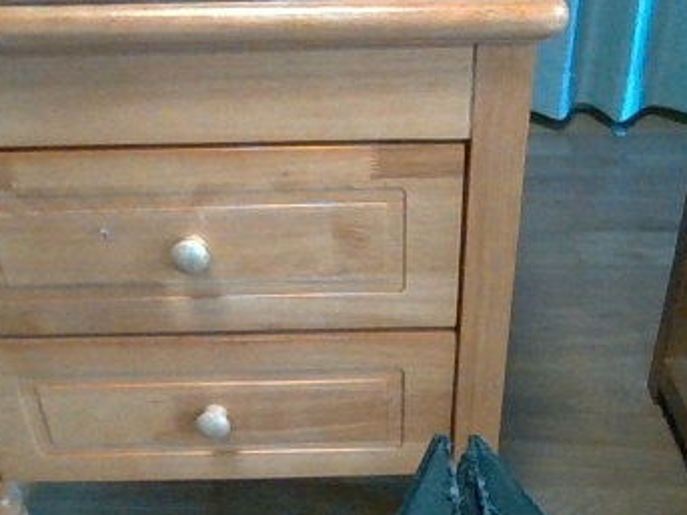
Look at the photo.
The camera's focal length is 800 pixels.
Is the surface at <235, 221> or the surface at <663, 45> the nearer one? -> surface at <235, 221>
Please report the distance between the lens and the surface at <263, 3>. (Unit: cm) -> 46.3
Can you tell how far the surface at <145, 283> is from the camera (cm)? -> 57.0
Which sits in front relative to the camera, the surface at <145, 409> or the surface at <185, 21>? -> surface at <185, 21>
What's the depth of the surface at <497, 367> in this frame (cm)? -> 60.4
Measure how far the surface at <145, 283> and the surface at <263, 3> are from each other. (Unit: cm) -> 21.8
